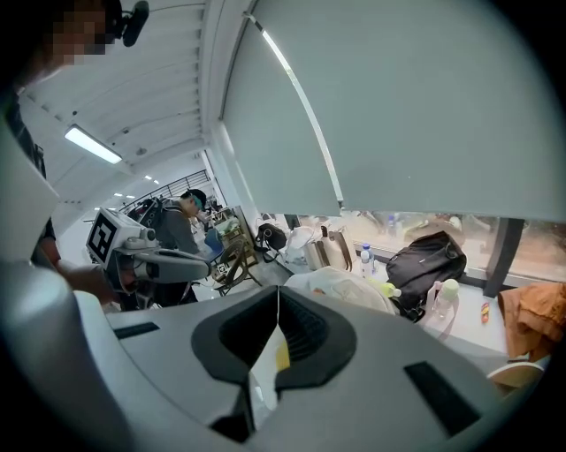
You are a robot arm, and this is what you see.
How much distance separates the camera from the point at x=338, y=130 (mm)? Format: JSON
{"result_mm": 562}
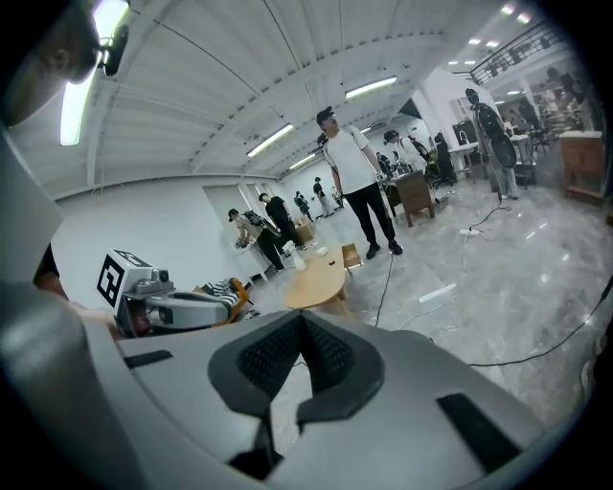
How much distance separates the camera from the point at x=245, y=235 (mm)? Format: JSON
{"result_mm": 2946}
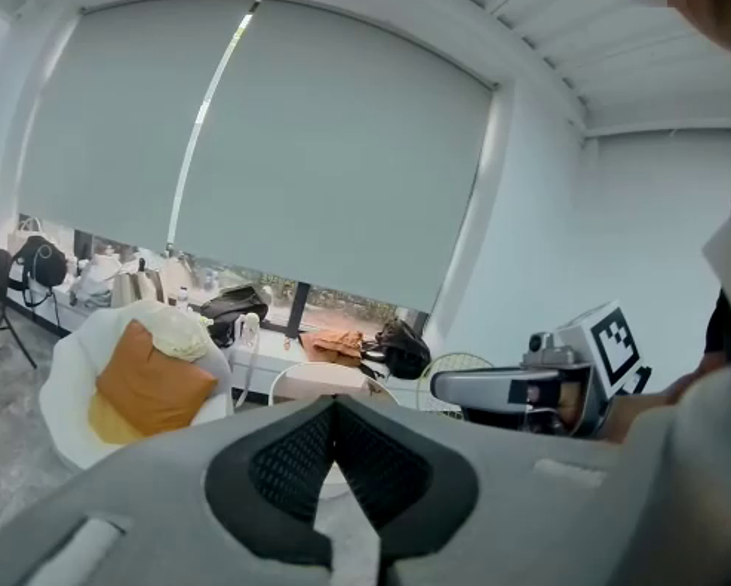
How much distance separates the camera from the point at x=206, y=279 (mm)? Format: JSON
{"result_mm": 1442}
